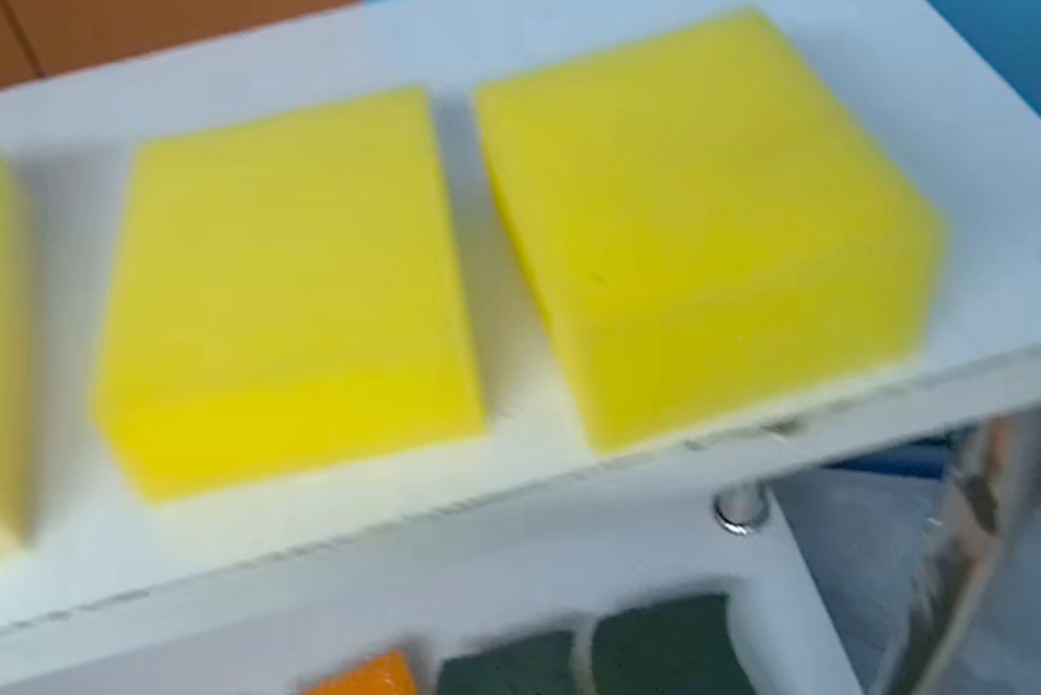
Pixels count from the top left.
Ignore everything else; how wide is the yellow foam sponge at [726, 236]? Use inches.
Just about 2.8in.
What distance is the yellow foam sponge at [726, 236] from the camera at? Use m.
It's roughly 0.173m from the lens.
